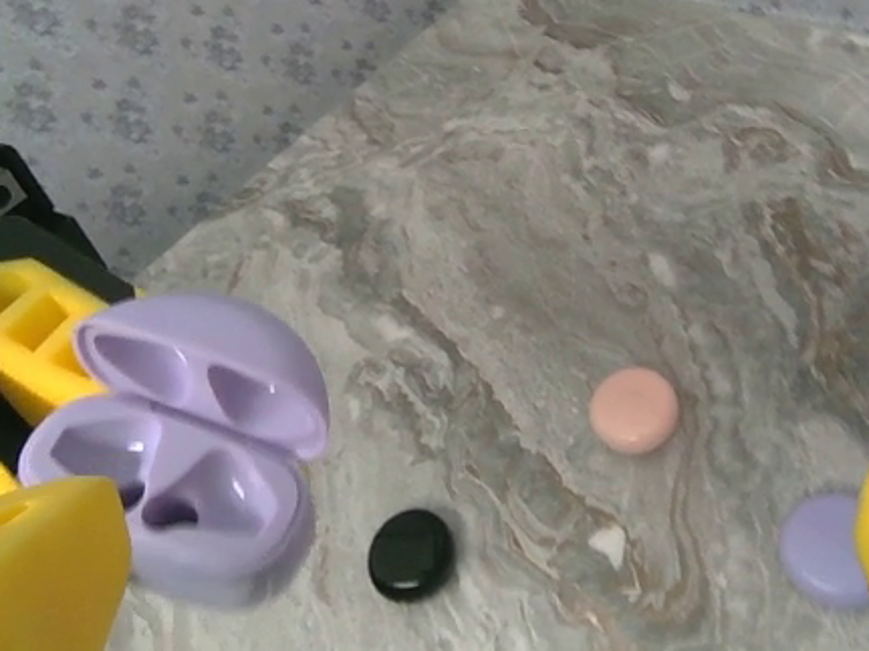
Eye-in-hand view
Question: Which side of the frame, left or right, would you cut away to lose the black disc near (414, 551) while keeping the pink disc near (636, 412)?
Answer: left

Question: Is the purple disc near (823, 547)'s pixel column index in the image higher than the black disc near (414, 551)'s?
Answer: yes

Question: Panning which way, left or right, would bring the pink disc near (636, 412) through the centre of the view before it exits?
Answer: right

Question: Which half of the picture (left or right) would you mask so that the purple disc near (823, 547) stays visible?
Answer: left

